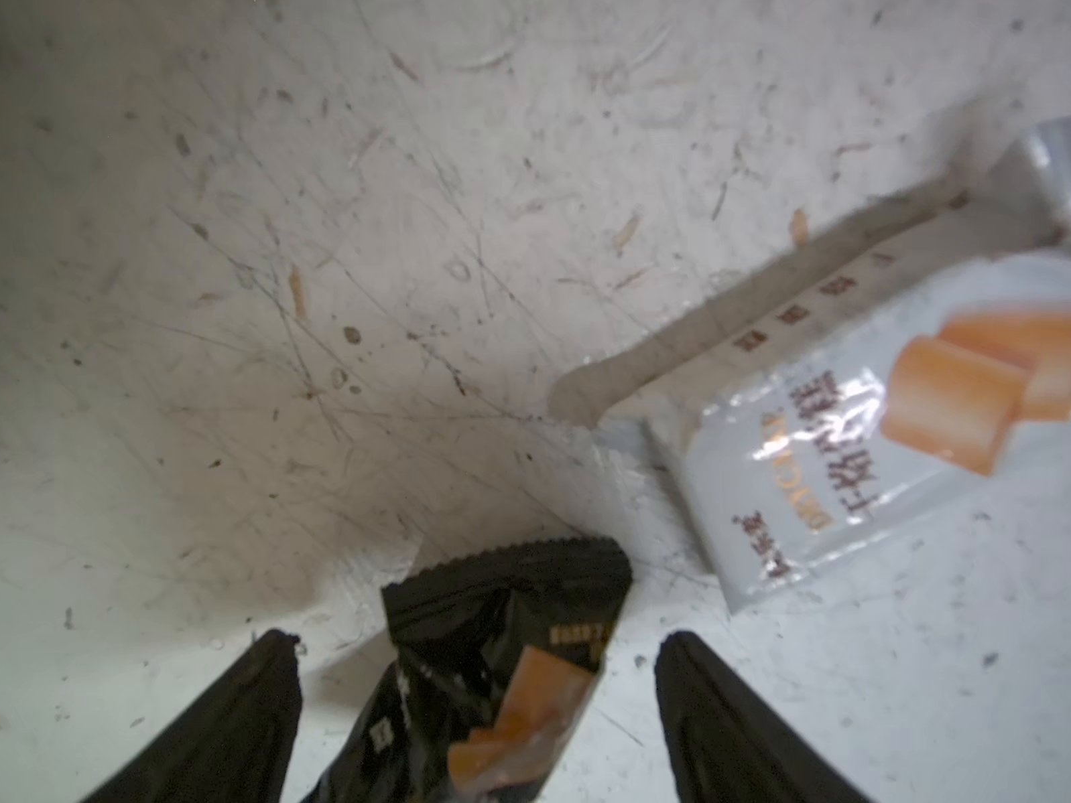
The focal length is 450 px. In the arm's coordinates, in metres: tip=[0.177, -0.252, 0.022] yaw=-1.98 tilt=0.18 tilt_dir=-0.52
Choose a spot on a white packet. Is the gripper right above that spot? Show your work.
White packet: at (885, 432)
Where the gripper would land: (481, 652)
Error right in the image ≈ 0.072 m
Error up in the image ≈ 0.047 m
Image right, in the arm's axes = (cos(yaw), sin(yaw)) = (cos(-1.98), sin(-1.98)) = (-0.398, -0.917)
Image up, in the arm's axes = (-sin(yaw), cos(yaw)) = (0.917, -0.398)
Move = error right × image right + error up × image up = 0.072 × (-0.398, -0.917) + 0.047 × (0.917, -0.398) = (0.014, -0.085) m
Goal = tip + move = (0.177, -0.252) + (0.014, -0.085) = (0.191, -0.337) m
Distance to move = √(0.014² + (-0.085)²) = 0.086 m
Lined up (within 0.02 m)? 0.086 ≥ 0.02, so no
